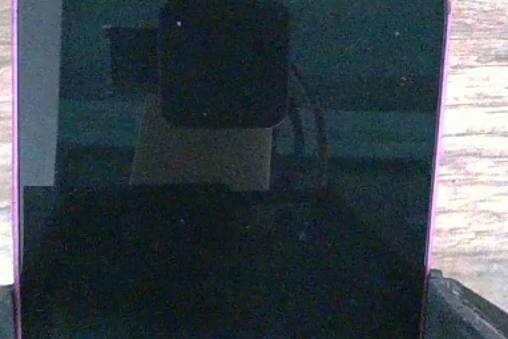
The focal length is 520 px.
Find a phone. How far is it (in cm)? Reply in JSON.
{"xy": [229, 88], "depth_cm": 7.9}
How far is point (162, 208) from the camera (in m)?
0.08
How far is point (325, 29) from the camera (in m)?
0.08
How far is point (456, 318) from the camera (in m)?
0.08
